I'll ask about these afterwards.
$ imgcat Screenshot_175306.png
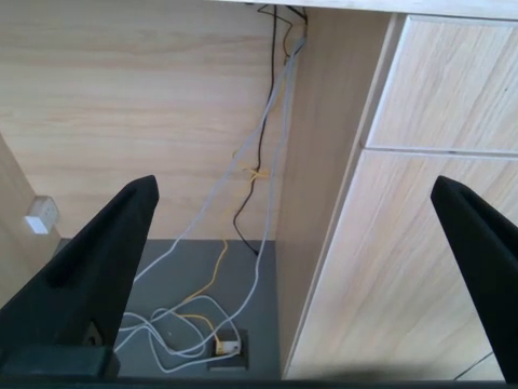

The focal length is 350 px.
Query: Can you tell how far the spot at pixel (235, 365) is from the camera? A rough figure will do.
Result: around 98 cm
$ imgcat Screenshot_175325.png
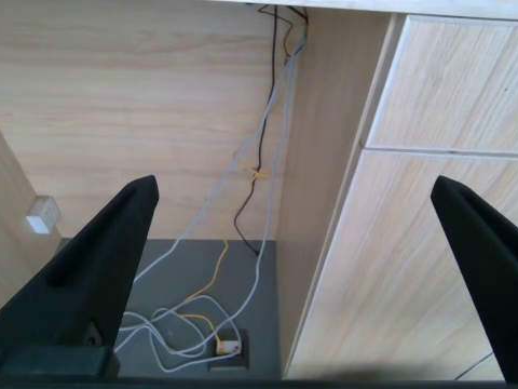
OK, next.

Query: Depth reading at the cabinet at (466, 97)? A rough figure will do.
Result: around 31 cm
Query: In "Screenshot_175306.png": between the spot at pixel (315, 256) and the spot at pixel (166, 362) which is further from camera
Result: the spot at pixel (166, 362)
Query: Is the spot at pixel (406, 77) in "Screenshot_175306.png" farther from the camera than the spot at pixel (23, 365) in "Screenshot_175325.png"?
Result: yes
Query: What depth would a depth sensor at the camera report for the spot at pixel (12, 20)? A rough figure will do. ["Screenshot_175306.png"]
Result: around 76 cm
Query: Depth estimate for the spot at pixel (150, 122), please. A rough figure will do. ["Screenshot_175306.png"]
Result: around 92 cm
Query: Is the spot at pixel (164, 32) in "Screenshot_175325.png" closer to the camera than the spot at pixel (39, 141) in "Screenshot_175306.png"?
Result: yes
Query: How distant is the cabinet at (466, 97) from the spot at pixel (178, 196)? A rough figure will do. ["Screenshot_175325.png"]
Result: around 89 cm
